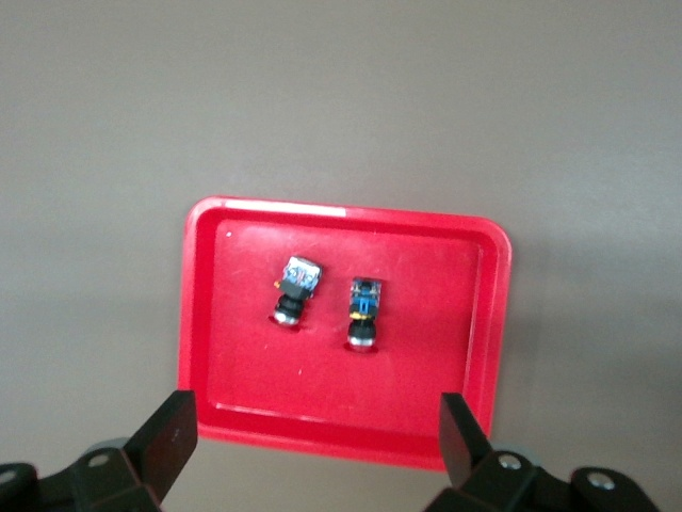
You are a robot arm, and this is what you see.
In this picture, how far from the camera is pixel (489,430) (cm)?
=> 42.3
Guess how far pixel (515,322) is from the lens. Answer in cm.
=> 43.4
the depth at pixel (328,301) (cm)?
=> 45.0
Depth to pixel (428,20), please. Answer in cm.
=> 41.5
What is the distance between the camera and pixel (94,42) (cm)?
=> 45.0
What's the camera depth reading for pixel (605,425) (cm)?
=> 43.4
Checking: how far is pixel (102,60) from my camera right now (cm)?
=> 45.1
